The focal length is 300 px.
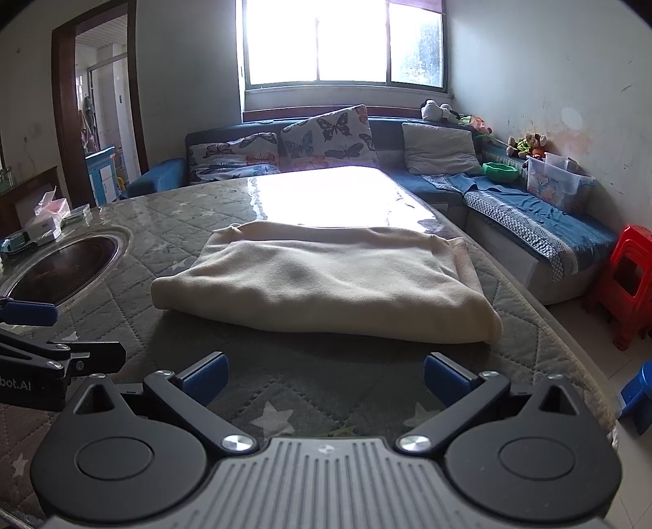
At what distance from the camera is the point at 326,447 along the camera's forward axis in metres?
0.055

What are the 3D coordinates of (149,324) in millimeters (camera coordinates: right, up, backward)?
(-159, -37, -236)

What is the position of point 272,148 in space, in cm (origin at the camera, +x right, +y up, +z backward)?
(-36.5, 90.0, -185.9)

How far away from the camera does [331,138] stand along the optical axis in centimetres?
186.3

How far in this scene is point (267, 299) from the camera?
0.736 ft

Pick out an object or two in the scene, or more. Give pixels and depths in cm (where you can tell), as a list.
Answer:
- red stool (628, 285)
- cream garment (326, 285): 23.2 cm

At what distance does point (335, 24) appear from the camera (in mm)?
2091

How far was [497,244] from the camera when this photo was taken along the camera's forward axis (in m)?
1.395

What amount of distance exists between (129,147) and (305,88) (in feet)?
9.768

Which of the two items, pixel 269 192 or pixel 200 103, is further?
pixel 200 103

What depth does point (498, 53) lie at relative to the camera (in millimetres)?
1654

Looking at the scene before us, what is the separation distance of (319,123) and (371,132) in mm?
399

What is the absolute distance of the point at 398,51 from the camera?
2.318m

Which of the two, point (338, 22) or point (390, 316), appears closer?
point (390, 316)

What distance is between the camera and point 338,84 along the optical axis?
7.781 feet

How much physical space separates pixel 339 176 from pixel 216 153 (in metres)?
1.523

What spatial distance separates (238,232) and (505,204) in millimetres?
1533
